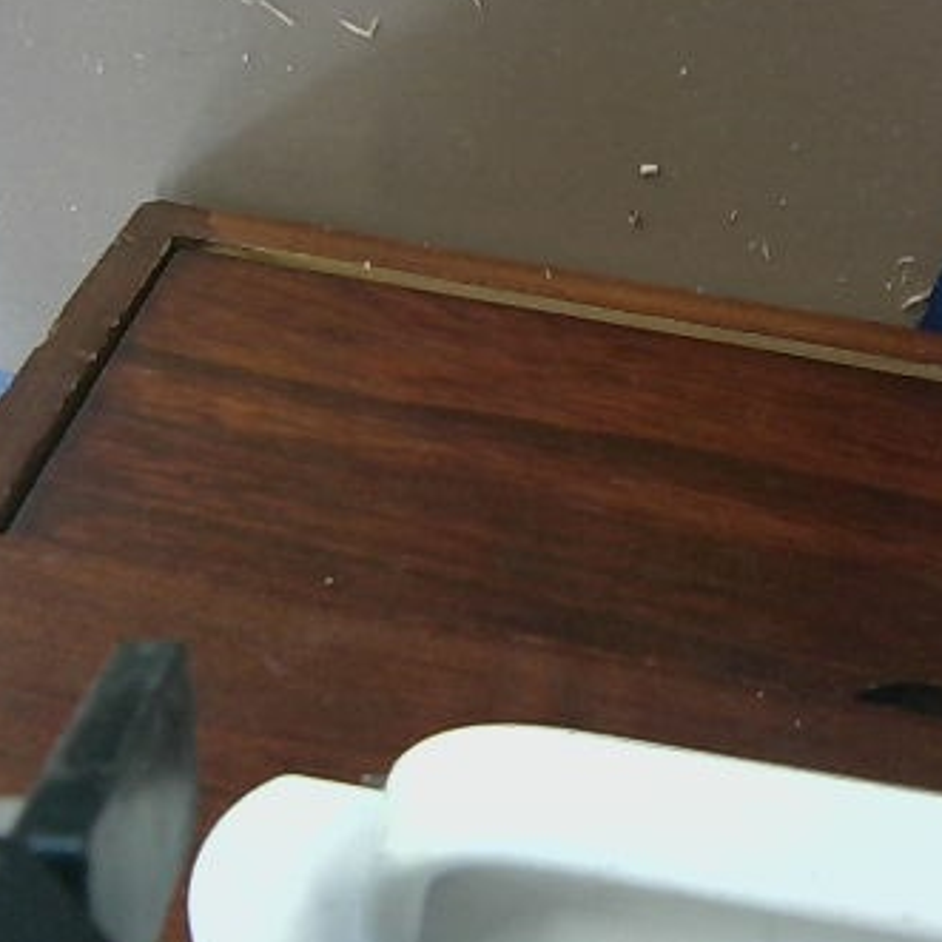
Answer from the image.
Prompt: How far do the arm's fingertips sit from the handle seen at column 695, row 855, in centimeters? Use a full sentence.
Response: The distance from the fingertips to the handle seen at column 695, row 855 is 3.6 centimeters.

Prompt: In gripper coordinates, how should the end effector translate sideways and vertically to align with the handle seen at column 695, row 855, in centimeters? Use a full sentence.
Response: The alignment correction needed for the handle seen at column 695, row 855 in the gripper's frame is 1.5 centimeters to the right and 3.2 centimeters down.

